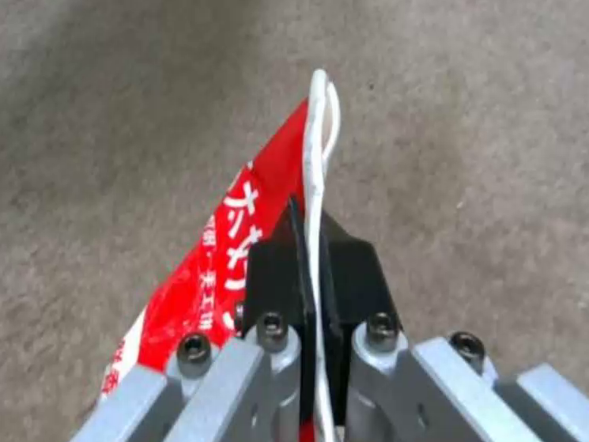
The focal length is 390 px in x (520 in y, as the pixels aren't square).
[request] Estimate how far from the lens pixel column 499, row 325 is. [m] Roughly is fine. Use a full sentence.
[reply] The distance between the lens and pixel column 499, row 325 is 0.16m.
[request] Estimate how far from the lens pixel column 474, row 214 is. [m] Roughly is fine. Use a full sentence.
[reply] The distance between the lens and pixel column 474, row 214 is 0.19m.
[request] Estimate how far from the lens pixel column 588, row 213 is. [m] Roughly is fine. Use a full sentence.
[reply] The distance between the lens and pixel column 588, row 213 is 0.19m.
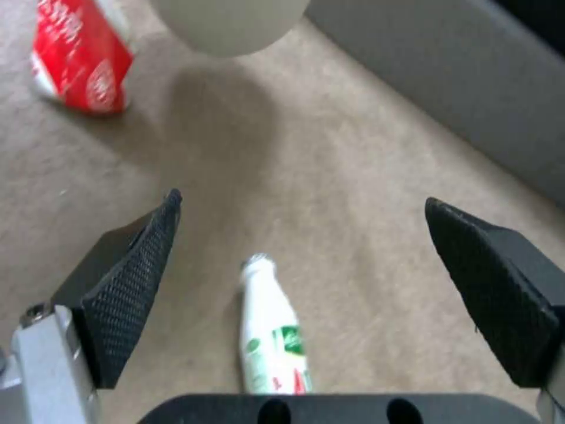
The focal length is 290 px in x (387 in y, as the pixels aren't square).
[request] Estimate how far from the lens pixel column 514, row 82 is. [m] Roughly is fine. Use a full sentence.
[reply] The distance between the lens and pixel column 514, row 82 is 0.52m.
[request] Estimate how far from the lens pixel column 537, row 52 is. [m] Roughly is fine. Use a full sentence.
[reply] The distance between the lens and pixel column 537, row 52 is 0.49m.
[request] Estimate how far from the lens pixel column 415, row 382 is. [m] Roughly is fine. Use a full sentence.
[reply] The distance between the lens and pixel column 415, row 382 is 0.27m.
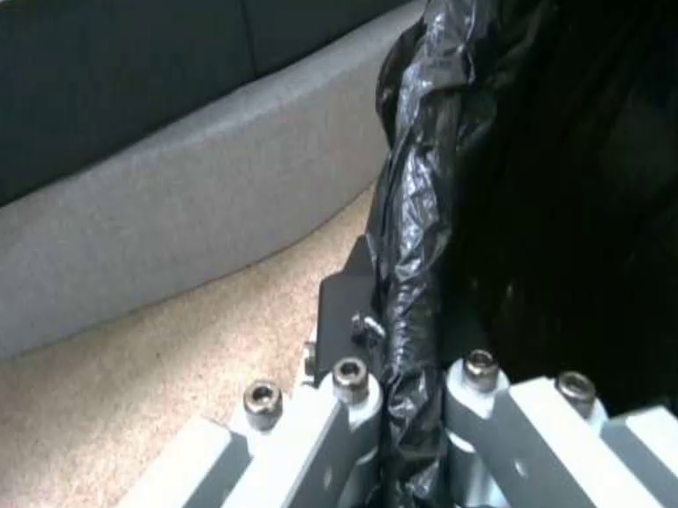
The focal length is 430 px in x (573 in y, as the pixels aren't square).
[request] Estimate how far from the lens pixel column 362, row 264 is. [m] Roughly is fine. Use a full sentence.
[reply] The distance between the lens and pixel column 362, row 264 is 0.13m.
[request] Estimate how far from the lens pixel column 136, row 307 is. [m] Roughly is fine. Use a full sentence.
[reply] The distance between the lens and pixel column 136, row 307 is 0.55m.
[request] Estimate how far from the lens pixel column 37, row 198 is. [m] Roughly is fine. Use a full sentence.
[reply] The distance between the lens and pixel column 37, row 198 is 0.42m.
